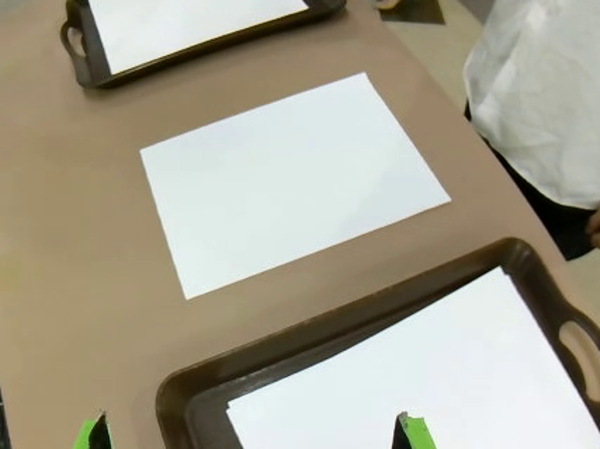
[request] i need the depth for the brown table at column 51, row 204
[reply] It's 55.4 cm away.
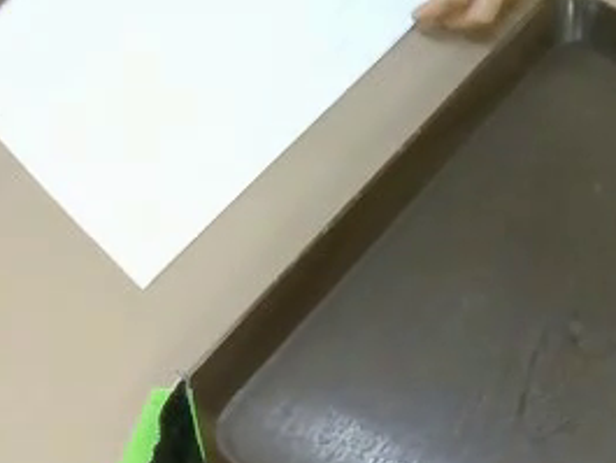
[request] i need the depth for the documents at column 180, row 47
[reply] It's 61.2 cm away.
